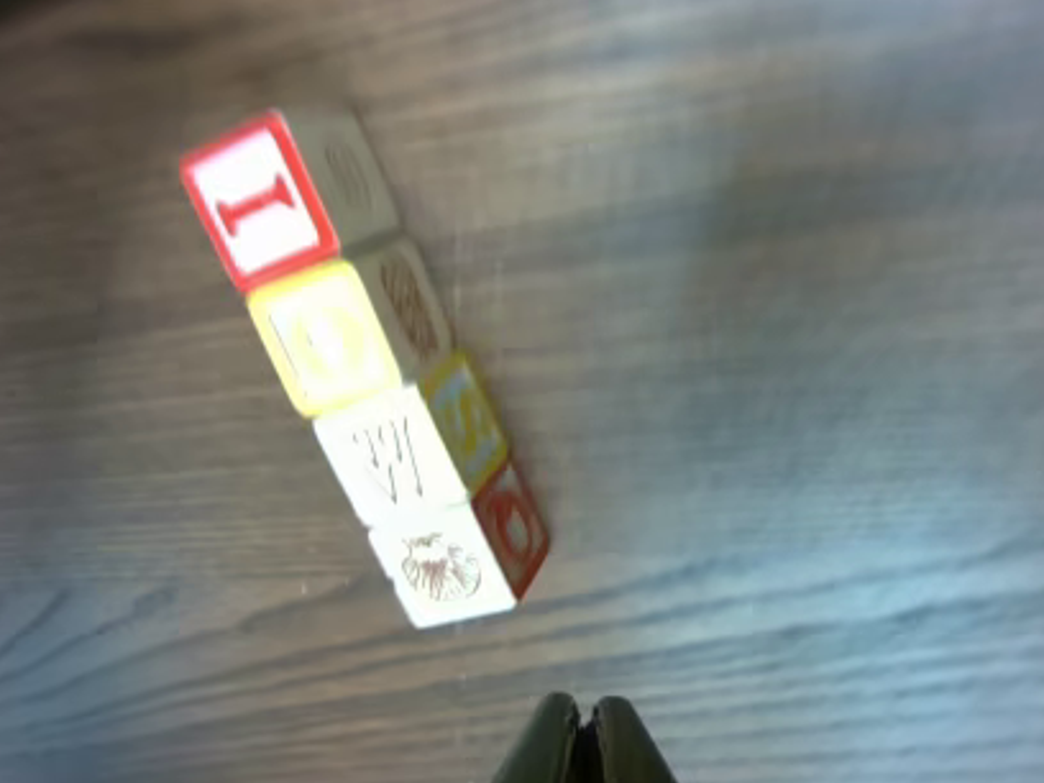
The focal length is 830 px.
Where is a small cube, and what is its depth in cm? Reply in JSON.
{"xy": [461, 553], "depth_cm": 19.6}
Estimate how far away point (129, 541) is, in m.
0.266
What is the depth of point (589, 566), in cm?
22.5
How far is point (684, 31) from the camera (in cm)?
16.8
